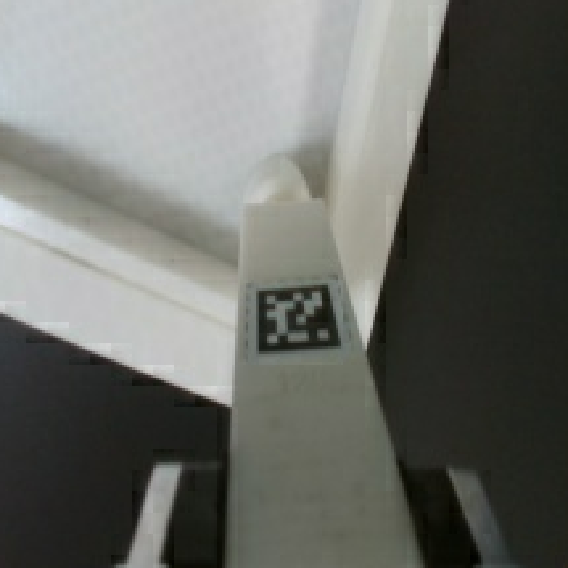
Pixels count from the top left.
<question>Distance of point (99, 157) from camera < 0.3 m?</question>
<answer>yes</answer>
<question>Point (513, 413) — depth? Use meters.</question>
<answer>0.235 m</answer>
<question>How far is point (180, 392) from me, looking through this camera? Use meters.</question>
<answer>0.216 m</answer>
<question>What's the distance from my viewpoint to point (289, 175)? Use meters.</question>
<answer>0.181 m</answer>
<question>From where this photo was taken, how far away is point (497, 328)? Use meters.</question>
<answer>0.223 m</answer>
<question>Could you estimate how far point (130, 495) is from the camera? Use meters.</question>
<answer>0.226 m</answer>
